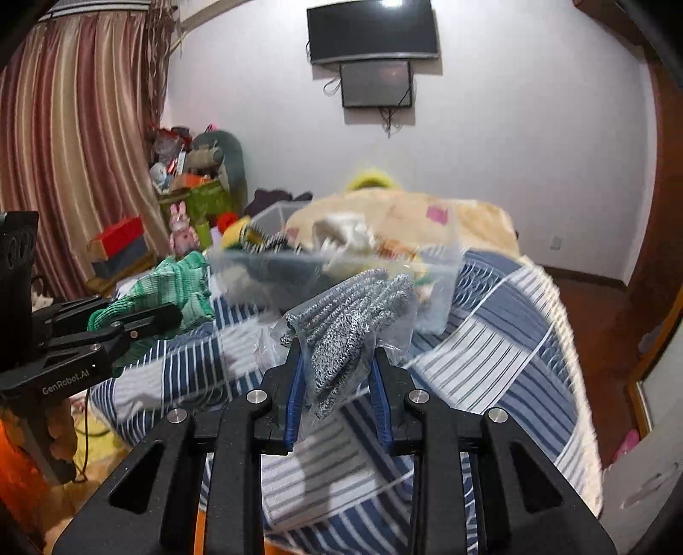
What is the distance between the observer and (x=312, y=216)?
0.779 m

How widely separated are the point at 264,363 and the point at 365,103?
1.485 m

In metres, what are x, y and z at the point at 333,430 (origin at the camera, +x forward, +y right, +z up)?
(0.161, 0.000, -0.100)

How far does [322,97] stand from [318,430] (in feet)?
5.413

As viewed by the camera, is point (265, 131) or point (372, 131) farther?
point (265, 131)

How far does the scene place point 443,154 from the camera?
1.276 metres

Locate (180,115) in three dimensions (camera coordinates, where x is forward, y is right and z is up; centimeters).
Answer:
(154.2, -123.2, 135.3)

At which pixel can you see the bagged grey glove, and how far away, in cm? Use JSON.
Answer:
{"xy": [354, 325], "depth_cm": 11.8}

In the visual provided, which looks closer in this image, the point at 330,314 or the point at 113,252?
the point at 330,314

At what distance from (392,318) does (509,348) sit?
0.133 metres

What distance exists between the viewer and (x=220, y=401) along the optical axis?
0.633 ft

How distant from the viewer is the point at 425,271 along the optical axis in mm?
191

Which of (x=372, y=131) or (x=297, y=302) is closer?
(x=297, y=302)

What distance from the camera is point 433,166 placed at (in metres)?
1.335

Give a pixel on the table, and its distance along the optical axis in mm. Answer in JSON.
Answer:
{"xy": [504, 342], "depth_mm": 183}

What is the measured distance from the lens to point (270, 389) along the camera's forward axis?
0.269ft

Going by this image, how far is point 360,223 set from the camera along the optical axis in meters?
0.239

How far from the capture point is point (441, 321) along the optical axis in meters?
0.215

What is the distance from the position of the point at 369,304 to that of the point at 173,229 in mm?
1159
